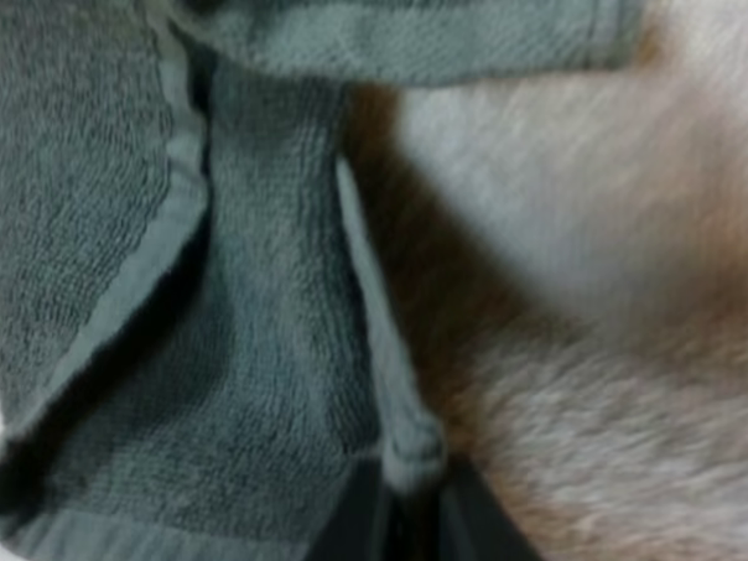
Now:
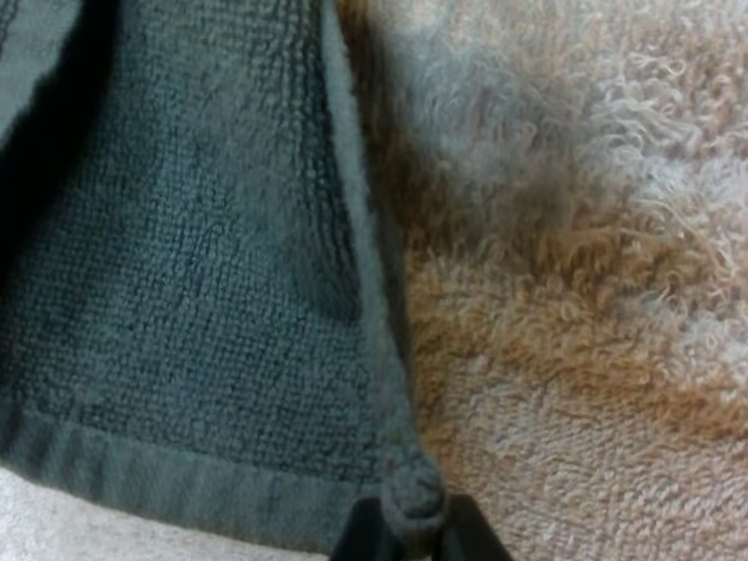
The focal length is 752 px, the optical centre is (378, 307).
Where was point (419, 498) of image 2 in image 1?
on the gripper
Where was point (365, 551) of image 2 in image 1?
on the gripper
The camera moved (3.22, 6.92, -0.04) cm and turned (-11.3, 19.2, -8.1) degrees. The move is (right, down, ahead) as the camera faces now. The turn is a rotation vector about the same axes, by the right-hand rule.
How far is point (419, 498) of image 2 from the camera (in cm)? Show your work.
Same point in image 1: it moves with the camera, so can't triangulate
Depth: about 8.0 cm
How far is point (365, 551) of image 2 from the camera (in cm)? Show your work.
Same point in image 1: it moves with the camera, so can't triangulate
Depth: about 7.0 cm
